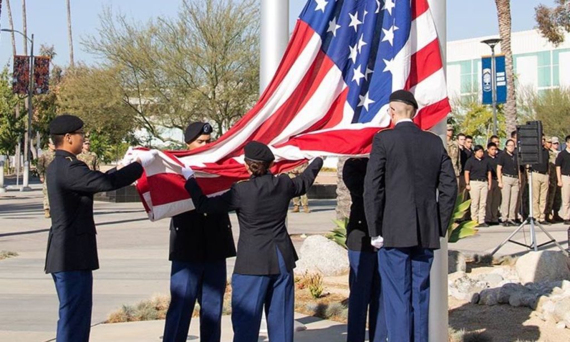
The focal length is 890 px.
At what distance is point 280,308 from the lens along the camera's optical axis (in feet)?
21.9

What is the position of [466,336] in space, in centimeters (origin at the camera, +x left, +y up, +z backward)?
(-170, -154, -828)

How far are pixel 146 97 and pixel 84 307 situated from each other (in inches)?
845

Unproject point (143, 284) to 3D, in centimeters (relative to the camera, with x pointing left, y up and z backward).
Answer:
(191, -152, -1192)

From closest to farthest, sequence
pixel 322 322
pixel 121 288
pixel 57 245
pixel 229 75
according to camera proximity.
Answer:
pixel 57 245 → pixel 322 322 → pixel 121 288 → pixel 229 75

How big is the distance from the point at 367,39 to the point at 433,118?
0.91 m

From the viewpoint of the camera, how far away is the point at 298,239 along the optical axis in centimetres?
1775

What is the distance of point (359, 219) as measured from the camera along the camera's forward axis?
7543 mm

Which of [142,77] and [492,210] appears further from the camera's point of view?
[142,77]

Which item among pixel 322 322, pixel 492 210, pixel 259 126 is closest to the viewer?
pixel 259 126

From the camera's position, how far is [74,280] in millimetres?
6332

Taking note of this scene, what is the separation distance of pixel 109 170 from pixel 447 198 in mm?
2498

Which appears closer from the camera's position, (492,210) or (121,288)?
(121,288)

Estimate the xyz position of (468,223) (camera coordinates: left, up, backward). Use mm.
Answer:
(-2633, -745, -12688)

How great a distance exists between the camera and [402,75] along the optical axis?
7.32m

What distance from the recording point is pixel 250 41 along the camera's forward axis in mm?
27281

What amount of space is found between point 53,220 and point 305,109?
93.5 inches

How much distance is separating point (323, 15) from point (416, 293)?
8.64 ft

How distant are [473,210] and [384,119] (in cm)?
1394

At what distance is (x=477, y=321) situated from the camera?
935cm

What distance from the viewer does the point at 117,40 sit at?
28016mm

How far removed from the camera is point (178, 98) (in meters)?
26.8
